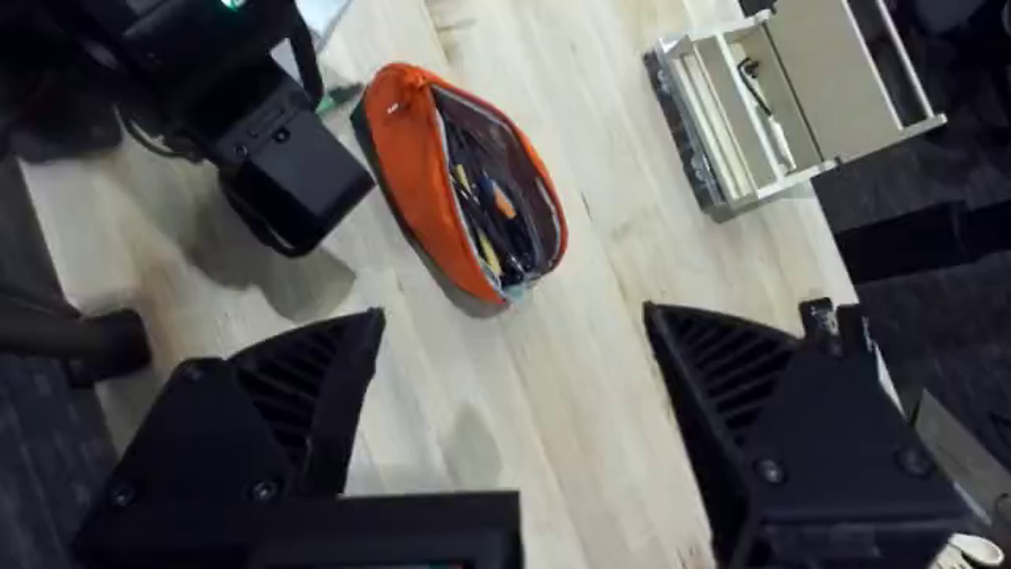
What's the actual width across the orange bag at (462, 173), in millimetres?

My estimate is 129 mm.

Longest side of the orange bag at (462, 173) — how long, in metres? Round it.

About 0.22 m.

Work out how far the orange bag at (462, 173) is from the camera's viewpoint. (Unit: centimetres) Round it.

Estimated at 52 cm.

